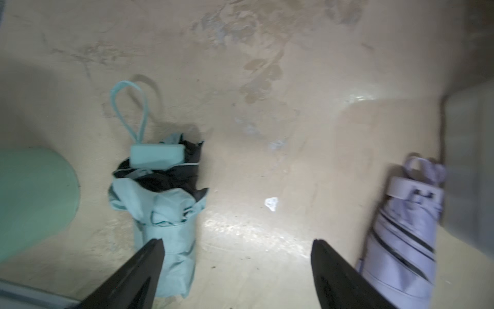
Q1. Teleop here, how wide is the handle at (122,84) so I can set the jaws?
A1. The handle at (122,84): about 39 mm.

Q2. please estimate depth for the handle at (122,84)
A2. Depth: 204 mm.

